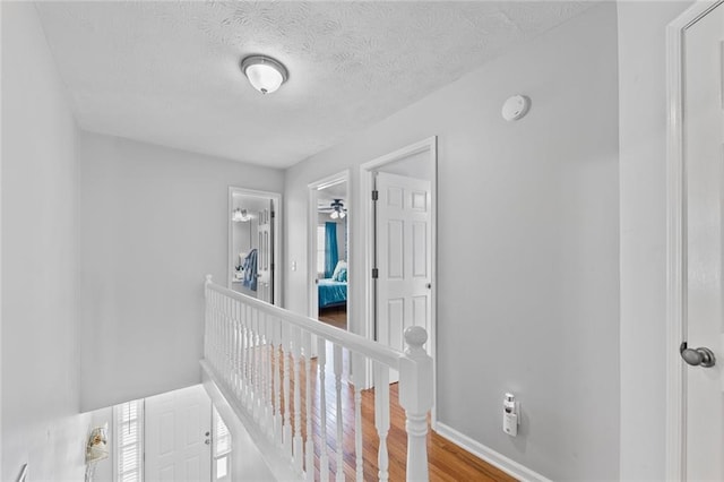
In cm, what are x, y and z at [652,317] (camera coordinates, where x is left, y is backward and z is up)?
(-103, -111, -27)

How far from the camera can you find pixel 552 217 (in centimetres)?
157

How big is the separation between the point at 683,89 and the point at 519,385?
56.7 inches

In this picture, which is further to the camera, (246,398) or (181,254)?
(181,254)

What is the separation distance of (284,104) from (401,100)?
0.89 m

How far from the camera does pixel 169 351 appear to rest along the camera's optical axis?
10.6 feet

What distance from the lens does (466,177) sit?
198cm

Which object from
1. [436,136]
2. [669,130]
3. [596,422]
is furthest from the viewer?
[436,136]

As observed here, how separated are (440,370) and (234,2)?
235 cm

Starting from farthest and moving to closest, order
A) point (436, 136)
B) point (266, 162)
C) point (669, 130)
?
1. point (266, 162)
2. point (436, 136)
3. point (669, 130)

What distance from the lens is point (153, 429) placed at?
12.7 ft

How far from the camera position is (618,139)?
4.41 feet

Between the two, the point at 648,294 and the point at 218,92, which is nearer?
the point at 648,294

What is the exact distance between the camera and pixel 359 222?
2.90 m

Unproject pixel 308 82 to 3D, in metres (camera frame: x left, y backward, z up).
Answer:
(0.36, -2.08, 1.06)

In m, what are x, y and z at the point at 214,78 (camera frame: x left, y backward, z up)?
(0.96, -2.02, 1.05)

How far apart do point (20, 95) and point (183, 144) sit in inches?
77.1

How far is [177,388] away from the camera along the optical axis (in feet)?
10.7

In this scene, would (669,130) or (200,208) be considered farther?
(200,208)

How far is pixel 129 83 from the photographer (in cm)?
209

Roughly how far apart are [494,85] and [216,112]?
207 cm

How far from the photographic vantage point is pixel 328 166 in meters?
3.35

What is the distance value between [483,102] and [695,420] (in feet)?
5.57
